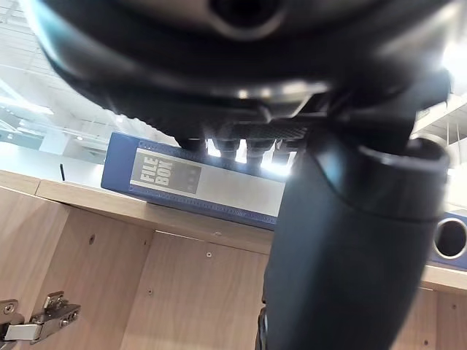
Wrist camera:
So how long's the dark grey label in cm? approximately 4.5 cm
